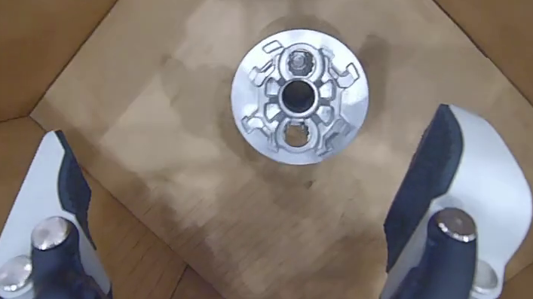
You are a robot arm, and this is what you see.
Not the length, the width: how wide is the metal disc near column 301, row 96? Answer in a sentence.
Edge to edge, the metal disc near column 301, row 96 spans 5.8cm.
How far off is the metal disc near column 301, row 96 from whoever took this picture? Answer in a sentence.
From the lens, the metal disc near column 301, row 96 is about 15.7cm away.
